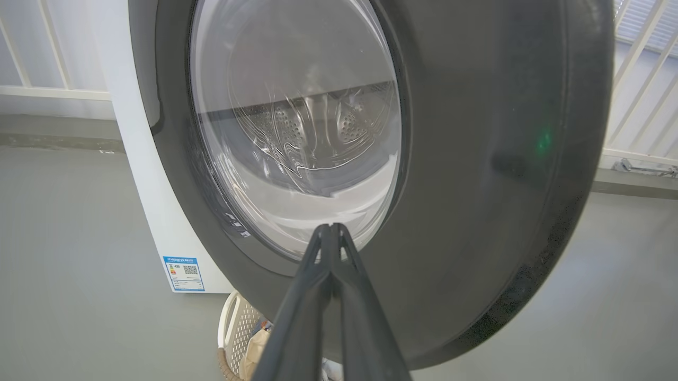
1. what is distance of the surface at x=73, y=260 to the camera
Roughly is fine.
0.62m.
2. Report the depth value at the door at x=476, y=159. Roughly is fine.
0.13m.
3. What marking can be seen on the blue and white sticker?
The sticker has a small square code printed on it.
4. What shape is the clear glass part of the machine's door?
Round
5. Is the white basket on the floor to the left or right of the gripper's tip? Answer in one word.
Left
